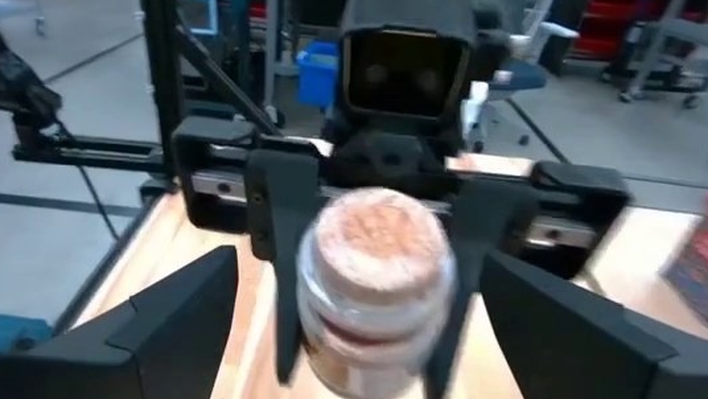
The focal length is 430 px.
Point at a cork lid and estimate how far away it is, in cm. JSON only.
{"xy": [382, 243], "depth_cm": 10.0}
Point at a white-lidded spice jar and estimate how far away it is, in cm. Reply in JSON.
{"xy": [377, 284], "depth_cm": 9.3}
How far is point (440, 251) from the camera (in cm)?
9.8
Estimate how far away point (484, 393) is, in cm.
41.8
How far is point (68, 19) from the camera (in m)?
4.65
